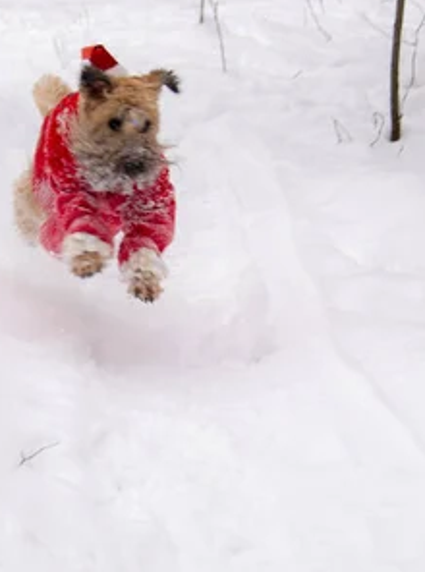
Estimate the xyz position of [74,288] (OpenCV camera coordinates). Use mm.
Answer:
(-675, 12, 4212)

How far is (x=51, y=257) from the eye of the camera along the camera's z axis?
4.42 m

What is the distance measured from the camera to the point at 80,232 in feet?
12.1

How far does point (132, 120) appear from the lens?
3591mm

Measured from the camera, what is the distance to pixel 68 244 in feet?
12.0

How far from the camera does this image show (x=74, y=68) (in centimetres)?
662

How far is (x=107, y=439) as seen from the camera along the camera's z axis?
112 inches

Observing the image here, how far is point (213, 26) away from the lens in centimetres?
767

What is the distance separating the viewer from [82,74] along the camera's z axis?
3.58 metres

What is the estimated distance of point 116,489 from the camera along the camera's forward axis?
259 cm
